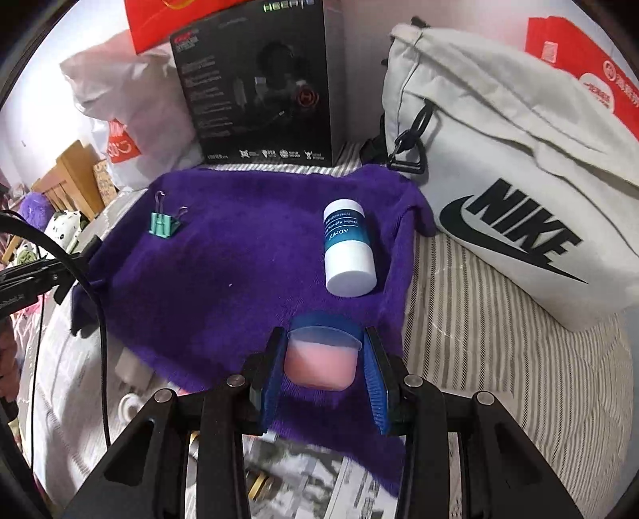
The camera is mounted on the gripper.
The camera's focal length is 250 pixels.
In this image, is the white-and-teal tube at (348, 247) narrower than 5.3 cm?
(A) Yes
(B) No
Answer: (A)
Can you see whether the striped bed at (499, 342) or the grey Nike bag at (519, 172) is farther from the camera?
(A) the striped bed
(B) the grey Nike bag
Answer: (A)
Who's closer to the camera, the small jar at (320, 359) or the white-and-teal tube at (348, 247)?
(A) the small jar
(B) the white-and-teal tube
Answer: (A)
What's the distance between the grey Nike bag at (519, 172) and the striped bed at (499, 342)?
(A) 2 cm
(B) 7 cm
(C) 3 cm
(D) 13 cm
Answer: (D)
